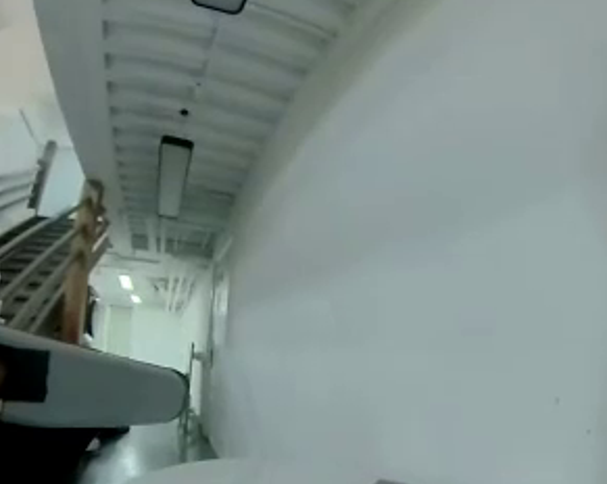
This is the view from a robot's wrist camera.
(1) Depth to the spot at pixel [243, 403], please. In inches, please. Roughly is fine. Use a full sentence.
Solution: From where the picture was taken, the spot at pixel [243, 403] is about 76 inches away.
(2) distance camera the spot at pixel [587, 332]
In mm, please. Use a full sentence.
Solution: From the viewpoint of this photo, the spot at pixel [587, 332] is 377 millimetres away.
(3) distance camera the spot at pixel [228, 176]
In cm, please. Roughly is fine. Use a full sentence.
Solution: The depth of the spot at pixel [228, 176] is 324 centimetres.
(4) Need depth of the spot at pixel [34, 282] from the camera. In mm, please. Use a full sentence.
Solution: The z-distance from the camera to the spot at pixel [34, 282] is 1539 millimetres.
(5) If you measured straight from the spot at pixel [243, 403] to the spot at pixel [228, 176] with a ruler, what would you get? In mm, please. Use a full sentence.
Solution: Taking depth into account, the spot at pixel [243, 403] and the spot at pixel [228, 176] are 2225 millimetres apart.
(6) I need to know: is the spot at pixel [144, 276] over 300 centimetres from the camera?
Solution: Yes
